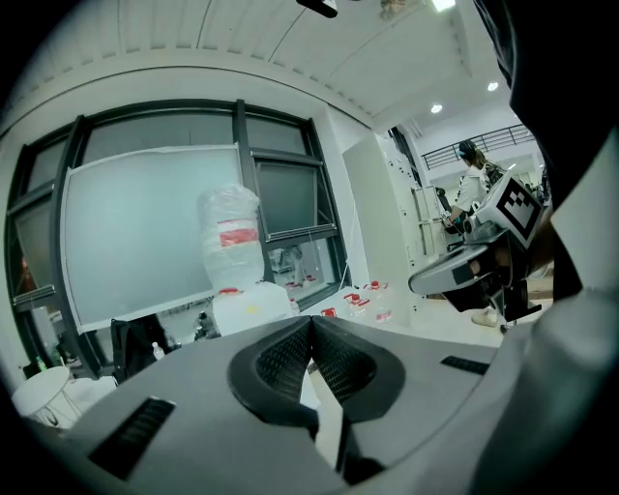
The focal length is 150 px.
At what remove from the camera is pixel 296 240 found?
4.602ft

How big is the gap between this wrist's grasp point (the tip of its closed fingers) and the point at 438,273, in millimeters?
140

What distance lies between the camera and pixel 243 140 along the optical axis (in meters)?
1.12

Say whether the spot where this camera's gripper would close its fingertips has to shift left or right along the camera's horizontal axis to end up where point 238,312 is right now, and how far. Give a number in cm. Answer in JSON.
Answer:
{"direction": "left", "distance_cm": 27.7}

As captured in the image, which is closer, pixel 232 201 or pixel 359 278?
pixel 232 201

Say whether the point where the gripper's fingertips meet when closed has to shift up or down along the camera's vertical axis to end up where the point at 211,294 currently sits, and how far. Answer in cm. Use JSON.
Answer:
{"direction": "down", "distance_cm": 31.3}

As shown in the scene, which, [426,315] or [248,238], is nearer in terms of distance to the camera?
[248,238]

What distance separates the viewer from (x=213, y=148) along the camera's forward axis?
102.7cm

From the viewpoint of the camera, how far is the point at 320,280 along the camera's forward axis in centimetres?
207.4

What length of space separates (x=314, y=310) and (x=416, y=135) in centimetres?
842.0

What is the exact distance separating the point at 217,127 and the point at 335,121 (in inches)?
56.35

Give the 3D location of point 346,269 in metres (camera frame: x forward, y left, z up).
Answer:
(1.755, -0.469, -0.280)

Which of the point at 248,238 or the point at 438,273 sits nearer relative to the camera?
the point at 438,273

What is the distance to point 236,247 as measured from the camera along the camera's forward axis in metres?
0.55

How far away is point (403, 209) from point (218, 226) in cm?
149.3

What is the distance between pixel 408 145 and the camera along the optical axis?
511.1 centimetres

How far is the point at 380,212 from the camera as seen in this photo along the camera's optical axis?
1.31 metres

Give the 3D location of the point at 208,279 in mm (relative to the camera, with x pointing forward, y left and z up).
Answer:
(972, 764, -255)

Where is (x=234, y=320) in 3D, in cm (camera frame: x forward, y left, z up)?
(48.8, 28.3, -28.3)

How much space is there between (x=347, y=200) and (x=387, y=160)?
0.59 m

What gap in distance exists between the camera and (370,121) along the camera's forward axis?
2.14 metres

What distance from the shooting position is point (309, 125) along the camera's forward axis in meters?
1.72

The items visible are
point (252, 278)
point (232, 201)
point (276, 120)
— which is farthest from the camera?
point (276, 120)

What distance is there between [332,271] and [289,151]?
5.460 ft

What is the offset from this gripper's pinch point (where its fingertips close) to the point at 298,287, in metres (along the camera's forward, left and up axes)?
(1.829, 0.148, -0.506)

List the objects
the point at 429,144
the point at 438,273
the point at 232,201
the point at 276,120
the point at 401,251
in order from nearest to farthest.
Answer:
the point at 438,273
the point at 232,201
the point at 401,251
the point at 276,120
the point at 429,144

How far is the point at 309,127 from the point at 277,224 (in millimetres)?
1566
